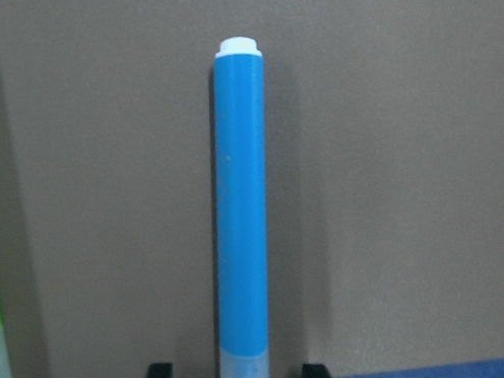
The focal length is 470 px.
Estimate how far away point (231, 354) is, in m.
0.140
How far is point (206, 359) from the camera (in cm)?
15.3
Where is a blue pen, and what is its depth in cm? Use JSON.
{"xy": [238, 62], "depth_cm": 13.3}
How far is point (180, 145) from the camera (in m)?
0.153
